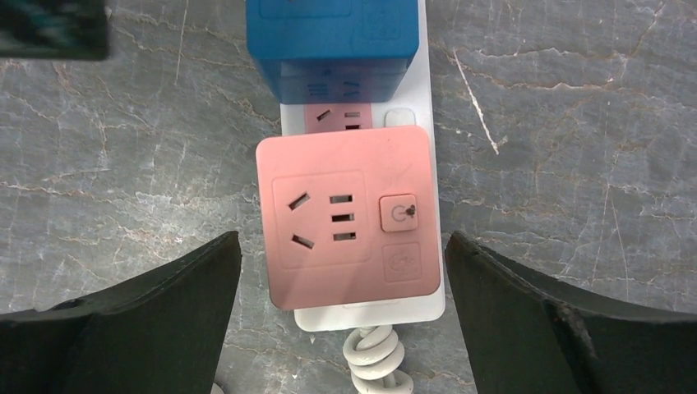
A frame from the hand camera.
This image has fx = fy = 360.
- Direction in the image for moving the pink cube plug at (x=345, y=217) to the socket at (x=370, y=316)? Select up or down.
A. down
B. up
- A.
- Along the horizontal axis, is the socket at (x=370, y=316) to the left of the gripper?
A. No
B. Yes
- A.
- To be at the pink cube plug at (x=345, y=217), must the socket at (x=370, y=316) go farther from the camera or closer to it?
A. closer
B. farther
- A.
